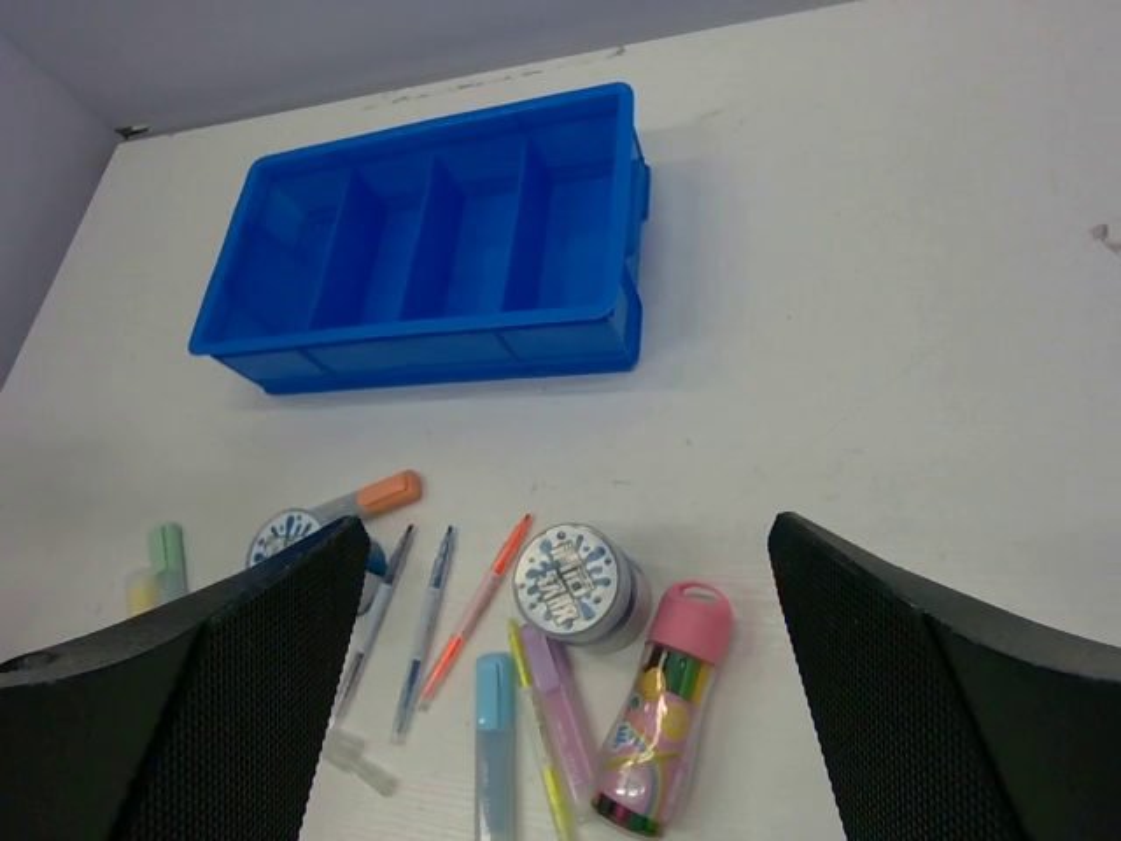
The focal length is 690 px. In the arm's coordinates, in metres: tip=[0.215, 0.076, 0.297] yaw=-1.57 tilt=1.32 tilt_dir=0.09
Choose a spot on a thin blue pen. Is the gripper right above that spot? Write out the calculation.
Thin blue pen: pixel (430, 614)
Spot straight below the gripper: (739, 656)
Error right in the picture ≈ -0.202 m
Error up in the picture ≈ 0.033 m
Picture right, in the arm's axes = (cos(yaw), sin(yaw)) = (cos(-1.57), sin(-1.57)) = (0.001, -1.000)
Picture up, in the arm's axes = (-sin(yaw), cos(yaw)) = (1.000, 0.001)
Move = error right × picture right + error up × picture up = -0.202 × (0.001, -1.000) + 0.033 × (1.000, 0.001) = (0.033, 0.202) m
Target = tip + move = (0.215, 0.076) + (0.033, 0.202) = (0.248, 0.278) m
Distance to move = √(0.033² + 0.202²) = 0.205 m
Lined up (within 0.02 m)? 0.205 ≥ 0.02, so no
